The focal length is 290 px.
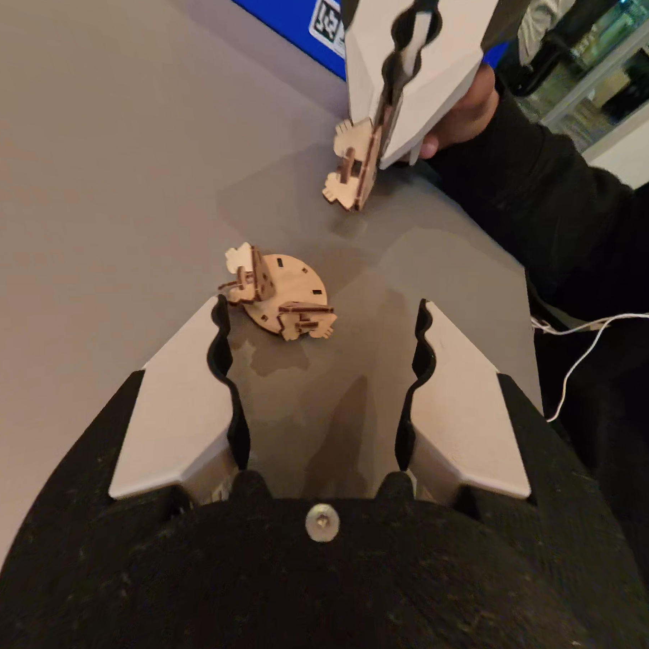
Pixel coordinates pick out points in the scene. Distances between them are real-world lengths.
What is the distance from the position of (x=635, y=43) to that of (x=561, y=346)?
3.97 m

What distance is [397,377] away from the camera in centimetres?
18.7

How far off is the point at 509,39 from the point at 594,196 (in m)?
0.22

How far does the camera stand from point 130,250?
5.85 inches

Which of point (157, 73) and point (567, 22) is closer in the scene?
point (157, 73)

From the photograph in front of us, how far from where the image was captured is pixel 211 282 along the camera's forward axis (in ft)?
0.52

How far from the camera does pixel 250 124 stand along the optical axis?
0.719ft

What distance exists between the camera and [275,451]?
141 mm

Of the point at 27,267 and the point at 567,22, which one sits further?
the point at 567,22

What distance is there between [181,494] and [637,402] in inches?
11.58

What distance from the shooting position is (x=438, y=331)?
10.7 centimetres

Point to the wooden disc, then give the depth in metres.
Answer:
(281,295), 0.157 metres

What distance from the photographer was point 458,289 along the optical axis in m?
0.25

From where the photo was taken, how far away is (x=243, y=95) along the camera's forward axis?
227mm

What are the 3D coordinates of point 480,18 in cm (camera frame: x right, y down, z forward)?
(6.8, -13.3, 12.5)

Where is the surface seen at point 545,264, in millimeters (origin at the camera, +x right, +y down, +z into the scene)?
(231, -63, 299)

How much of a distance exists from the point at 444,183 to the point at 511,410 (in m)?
0.29

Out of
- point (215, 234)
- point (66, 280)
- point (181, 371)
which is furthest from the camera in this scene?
point (215, 234)
